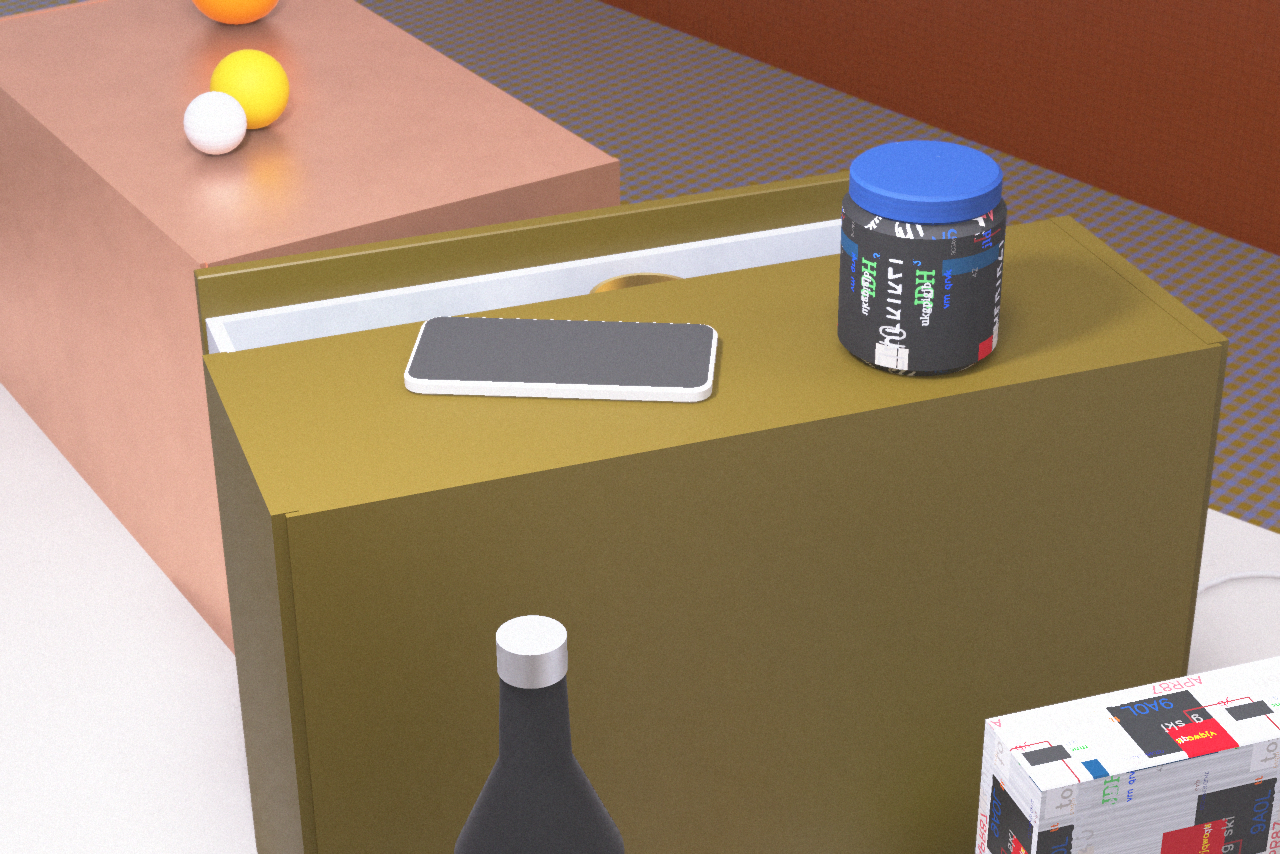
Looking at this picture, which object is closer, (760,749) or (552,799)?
(552,799)

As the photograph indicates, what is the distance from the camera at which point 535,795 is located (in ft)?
3.331

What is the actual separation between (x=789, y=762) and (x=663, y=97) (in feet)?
12.636

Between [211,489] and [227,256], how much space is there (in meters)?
0.166

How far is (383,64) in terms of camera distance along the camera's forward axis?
1659mm

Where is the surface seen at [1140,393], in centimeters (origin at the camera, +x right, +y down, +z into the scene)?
(25.2, -1.7, 118.9)

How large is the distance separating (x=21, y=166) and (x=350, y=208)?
32.3 cm

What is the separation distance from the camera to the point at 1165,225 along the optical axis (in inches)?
172.39

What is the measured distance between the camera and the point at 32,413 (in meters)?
1.791

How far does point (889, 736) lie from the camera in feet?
4.060

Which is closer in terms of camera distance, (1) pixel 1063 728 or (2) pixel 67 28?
(1) pixel 1063 728

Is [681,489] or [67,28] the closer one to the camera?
[681,489]

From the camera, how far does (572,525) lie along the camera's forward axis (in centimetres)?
110.8

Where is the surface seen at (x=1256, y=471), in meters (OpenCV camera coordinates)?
(0.935, 0.068, 3.581)

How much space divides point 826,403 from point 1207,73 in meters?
3.300

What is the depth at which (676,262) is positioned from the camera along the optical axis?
1.399 metres

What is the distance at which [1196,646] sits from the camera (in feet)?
4.977
